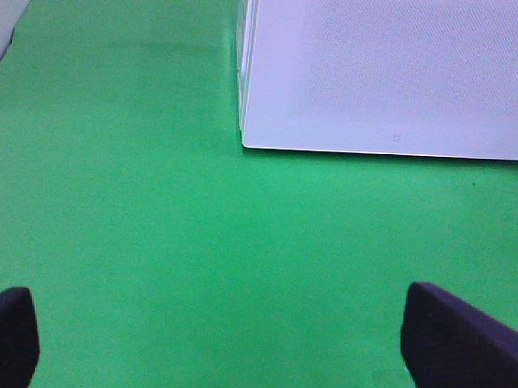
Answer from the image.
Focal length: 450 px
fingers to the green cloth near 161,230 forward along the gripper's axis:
30.6 centimeters
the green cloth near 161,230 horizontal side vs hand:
left
